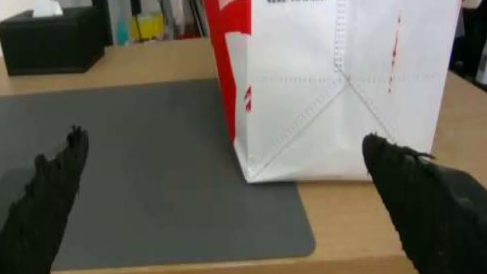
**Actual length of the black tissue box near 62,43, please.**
~23 centimeters

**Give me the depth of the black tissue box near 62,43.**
~73 centimeters

